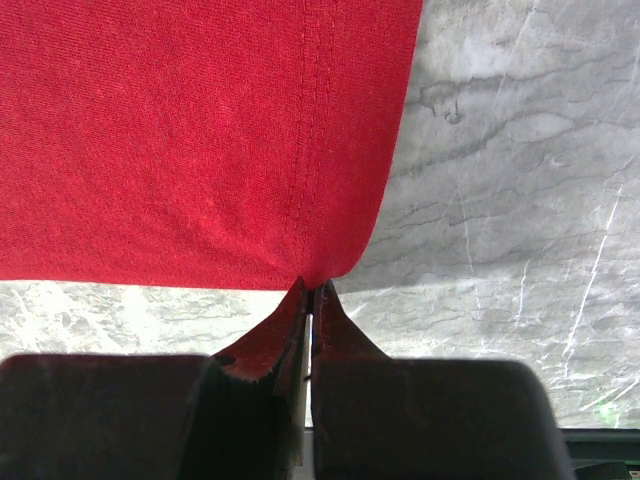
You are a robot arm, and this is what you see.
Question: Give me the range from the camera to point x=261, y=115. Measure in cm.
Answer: 10.5 cm

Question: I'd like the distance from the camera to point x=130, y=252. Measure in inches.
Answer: 5.5 in

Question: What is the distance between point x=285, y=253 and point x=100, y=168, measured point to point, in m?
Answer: 0.063 m

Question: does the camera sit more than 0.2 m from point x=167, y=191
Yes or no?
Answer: no

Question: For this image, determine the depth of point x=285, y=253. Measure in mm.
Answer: 134 mm

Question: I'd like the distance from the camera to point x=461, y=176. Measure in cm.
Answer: 11.4 cm

